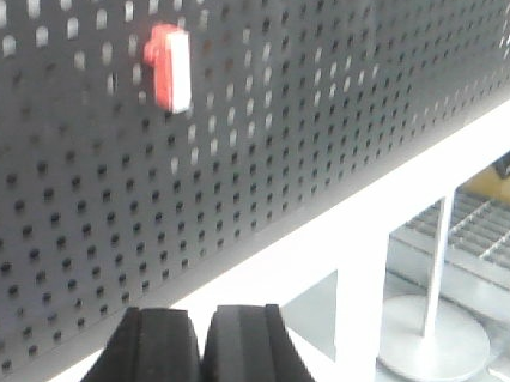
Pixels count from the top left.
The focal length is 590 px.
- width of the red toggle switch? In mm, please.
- 19 mm
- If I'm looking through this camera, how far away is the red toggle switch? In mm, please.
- 304 mm
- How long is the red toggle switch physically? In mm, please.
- 45 mm
